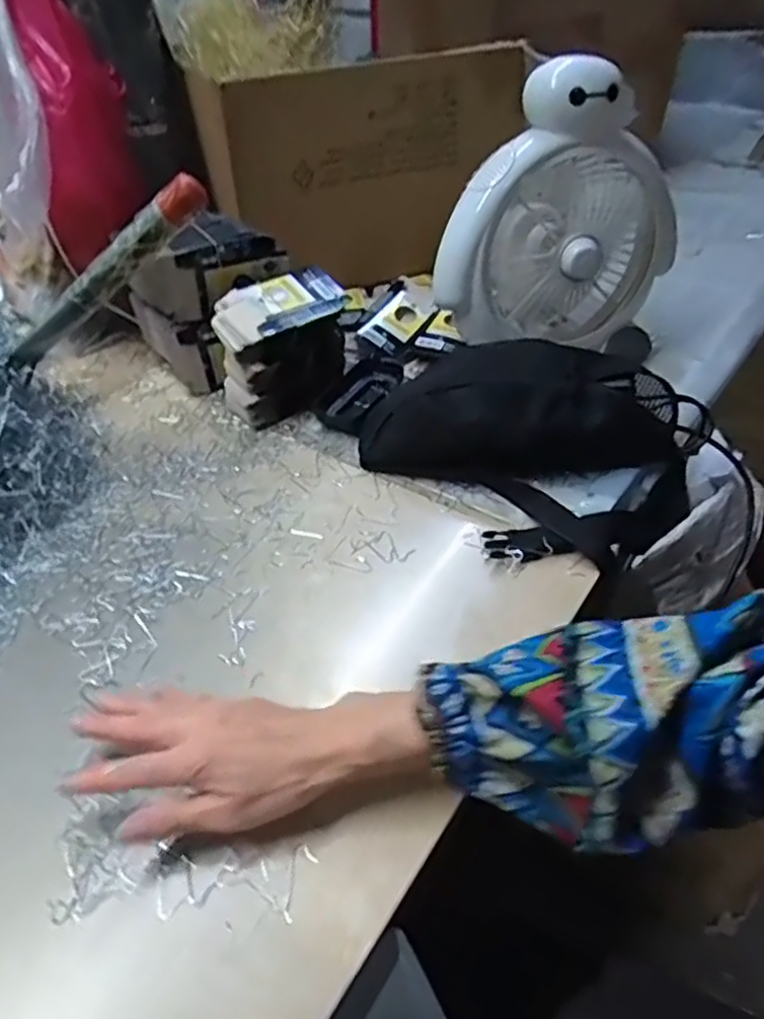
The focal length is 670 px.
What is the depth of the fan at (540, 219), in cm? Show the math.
Edge pixels: (566, 54), (566, 345)
True size ≈ 28.8 cm
Apparent size = 345 − 54 = 291 px
Distance = focal length × true size ÷ apparent size = 670 × 28.8 ÷ 291 = 66.3 cm
